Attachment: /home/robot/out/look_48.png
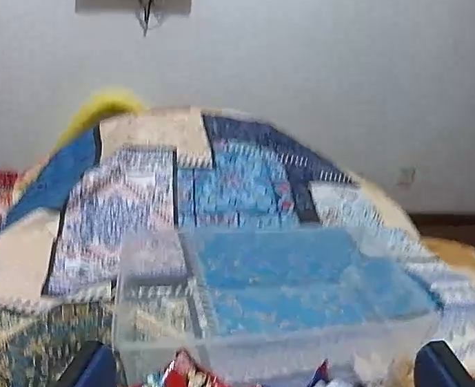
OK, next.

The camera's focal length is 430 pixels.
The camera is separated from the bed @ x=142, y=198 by 63.9 centimeters.
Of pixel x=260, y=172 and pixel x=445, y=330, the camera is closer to pixel x=445, y=330.
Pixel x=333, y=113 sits 166.2 centimeters from the camera.
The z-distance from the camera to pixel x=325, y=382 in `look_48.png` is 27.0 centimeters.
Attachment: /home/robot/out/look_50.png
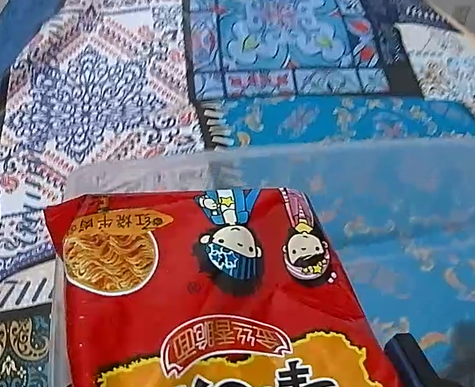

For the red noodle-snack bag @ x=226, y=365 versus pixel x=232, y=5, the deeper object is pixel x=232, y=5.
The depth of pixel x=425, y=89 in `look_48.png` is 167.4 centimeters.
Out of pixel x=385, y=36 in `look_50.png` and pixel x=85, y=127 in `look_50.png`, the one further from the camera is pixel x=385, y=36 in `look_50.png`.
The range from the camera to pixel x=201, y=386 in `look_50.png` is 7.8 centimeters.
